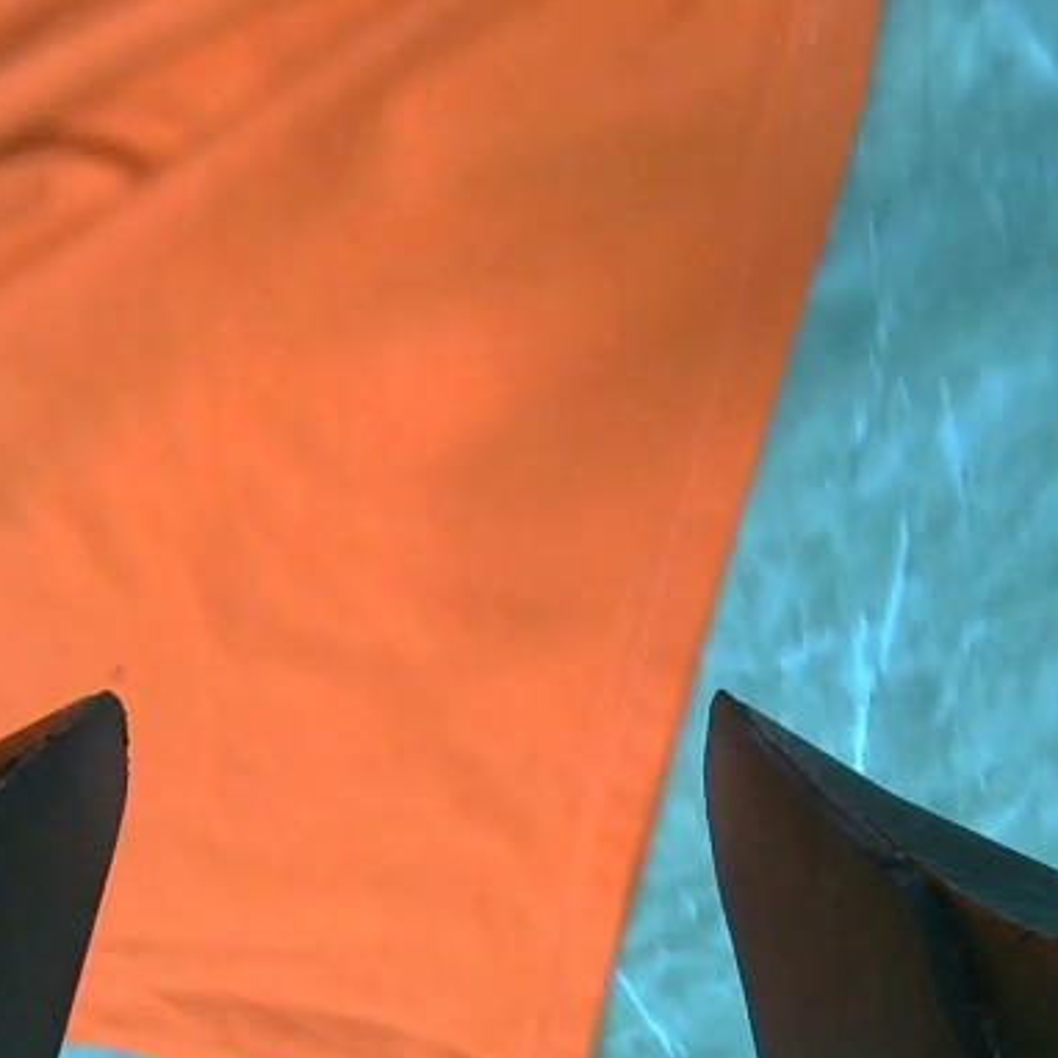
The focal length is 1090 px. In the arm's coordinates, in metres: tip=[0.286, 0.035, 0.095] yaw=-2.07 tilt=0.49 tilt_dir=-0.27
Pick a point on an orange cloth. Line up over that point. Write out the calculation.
Orange cloth: pixel (256, 333)
Where the gripper would land: (477, 522)
Offset right in the image: about -0.045 m
Offset up in the image: about 0.038 m
Image right, in the arm's axes = (cos(yaw), sin(yaw)) = (cos(-2.07), sin(-2.07)) = (-0.479, -0.878)
Image up, in the arm's axes = (-sin(yaw), cos(yaw)) = (0.878, -0.479)
Move = offset right * image right + offset up * image up = -0.045 * (-0.479, -0.878) + 0.038 * (0.878, -0.479) = (0.055, 0.021) m
New position = tip + move = (0.286, 0.035) + (0.055, 0.021) = (0.341, 0.056) m
Length of the move = sqrt(0.055^2 + 0.021^2) = 0.059 m
Lined up before moving (within 0.02 m)? 0.059 >= 0.02, so no
